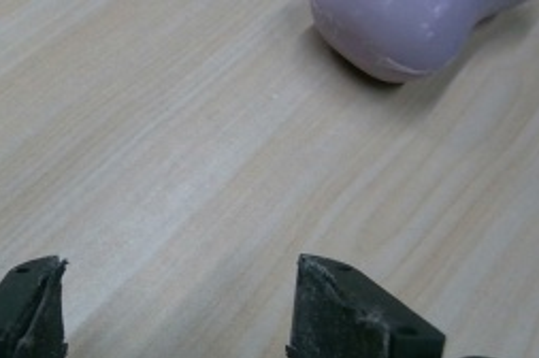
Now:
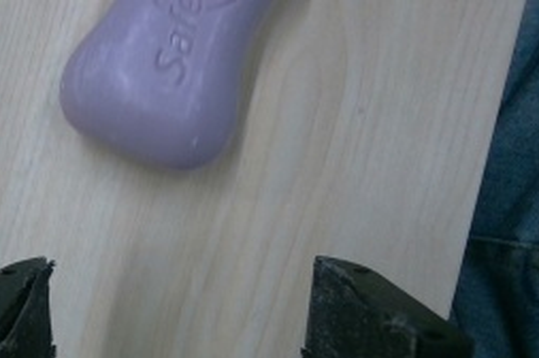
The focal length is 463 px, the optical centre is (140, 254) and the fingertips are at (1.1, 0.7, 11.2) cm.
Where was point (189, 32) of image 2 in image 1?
out of view
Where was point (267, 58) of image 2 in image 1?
[477, 57]
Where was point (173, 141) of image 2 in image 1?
[411, 21]
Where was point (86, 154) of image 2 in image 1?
[298, 53]
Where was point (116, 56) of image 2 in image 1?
out of view
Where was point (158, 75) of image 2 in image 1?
out of view
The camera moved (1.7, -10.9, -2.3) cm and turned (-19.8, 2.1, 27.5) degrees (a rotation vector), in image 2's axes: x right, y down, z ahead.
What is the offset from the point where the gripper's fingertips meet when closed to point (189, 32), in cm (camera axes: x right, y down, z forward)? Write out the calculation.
Same point in image 1: out of view, so can't triangulate
Depth by eye: about 12.4 cm
Right of the camera = (x - centre x) * depth / focal length = (189 - 140) * 12.4 / 463 = 1.3 cm
Down from the camera = (y - centre y) * depth / focal length = (32 - 254) * 12.4 / 463 = -5.9 cm
From the fingertips = (right, down, depth) - fingertips = (1.3, -5.9, 12.4) - (1.1, 0.7, 11.2) = (0.2, -6.6, 1.2) cm
Between the fingers? no
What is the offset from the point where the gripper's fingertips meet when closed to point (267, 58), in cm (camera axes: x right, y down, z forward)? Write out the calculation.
Same point in image 1: (477, 57)
Lens distortion: small
With the camera's turn undone = (477, 57) rotated by (19.8, -2.1, -27.5) degrees = (346, -353)
Shift in y = -353 - 58 = -411 px
Pixels from centre = -353 - 254 = -607 px
Depth = (focal length * move down - pixels from centre * move ahead) / shift = (463 * (-10.9) - (-607) * (-2.3)) / (-411) = (-5046.7 - 1396.1) / (-411) = -6442.8 / (-411) = 15.7 cm
Right of the camera = (x - centre x) * depth / focal length = (267 - 140) * 15.7 / 463 = 4.3 cm
Down from the camera = (y - centre y) * depth / focal length = (58 - 254) * 15.7 / 463 = -6.6 cm
From the fingertips = (right, down, depth) - fingertips = (4.3, -6.6, 15.7) - (1.1, 0.7, 11.2) = (3.2, -7.3, 4.5) cm
Between the fingers? no
